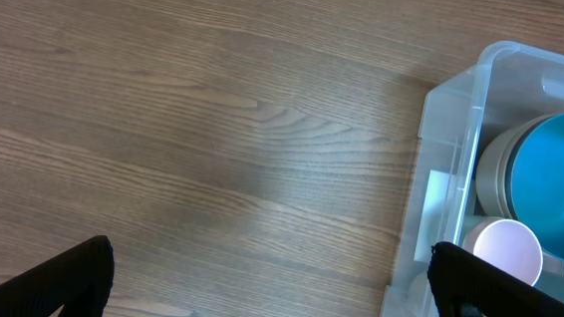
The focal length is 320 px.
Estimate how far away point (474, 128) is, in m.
0.312
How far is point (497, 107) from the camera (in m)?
0.432
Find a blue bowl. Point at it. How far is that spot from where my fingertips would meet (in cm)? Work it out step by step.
Where the fingertips would meet: at (272, 253), depth ≈ 9.5 cm
Blue bowl: at (548, 188), depth ≈ 41.7 cm
Forward = object depth − fingertip depth = 41.7 − 9.5 = 32.2 cm
Right of the fingertips ≈ 35.7 cm
Down from the fingertips ≈ 3.1 cm
Distance = √(forward² + right² + down²) = √(32.2² + 35.7² + 3.1²) = 48.2 cm
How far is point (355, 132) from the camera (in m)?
0.441
